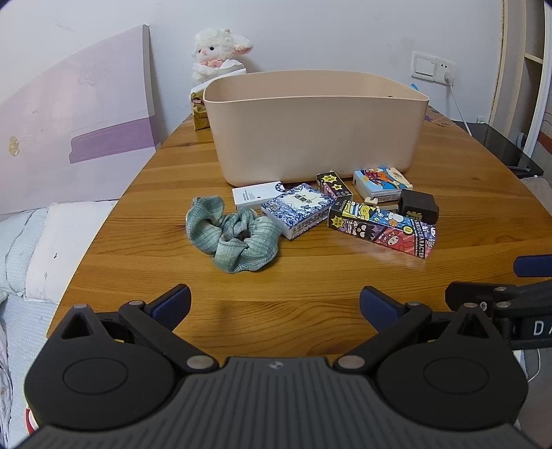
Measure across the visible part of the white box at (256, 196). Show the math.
Physical size ≈ 5.7 cm
Edge pixels: (234, 200), (283, 193)
Size in pixels = sqrt((283 - 234)^2 + (200 - 193)^2) = 49 px
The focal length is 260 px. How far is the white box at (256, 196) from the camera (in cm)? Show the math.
Distance = focal length * physical size / size in pixels = 260 * 5.7 / 49 = 30.2 cm
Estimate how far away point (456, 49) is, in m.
0.540
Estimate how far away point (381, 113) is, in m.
0.261
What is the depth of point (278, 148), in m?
0.283
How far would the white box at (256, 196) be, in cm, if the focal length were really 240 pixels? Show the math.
Distance = focal length * physical size / size in pixels = 240 * 5.7 / 49 = 27.9 cm
